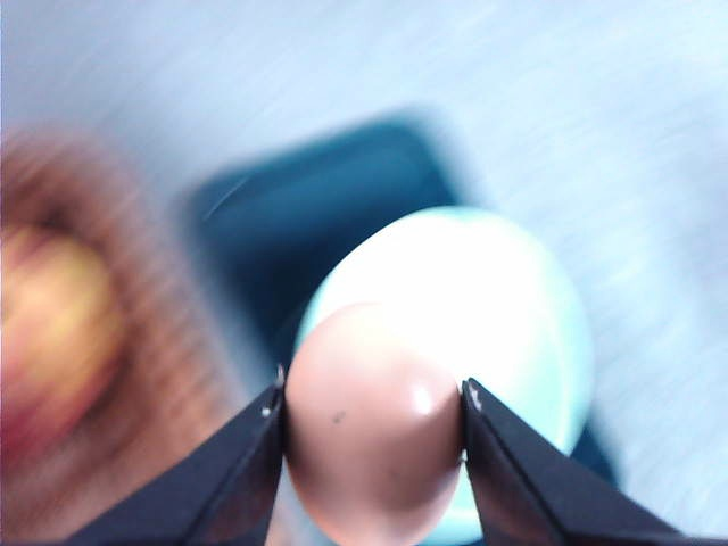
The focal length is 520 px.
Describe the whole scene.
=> Two dark gripper fingers have a brown egg between them, above a pale, rounded white item and a dark blue flat object. At the left is a brown container with red and yellow fruit in it. The surface underneath is a light bluish grey, and much of the picture is blurry.
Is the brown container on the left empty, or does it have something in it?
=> It has something in it.
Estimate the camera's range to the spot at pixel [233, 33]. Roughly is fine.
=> Roughly 0.32 m
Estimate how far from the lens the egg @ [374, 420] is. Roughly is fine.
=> Roughly 0.11 m
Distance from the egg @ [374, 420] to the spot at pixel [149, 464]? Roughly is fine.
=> Roughly 0.16 m
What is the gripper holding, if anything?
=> A brown egg.
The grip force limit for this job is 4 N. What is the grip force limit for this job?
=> The grip force limit is 4 N.
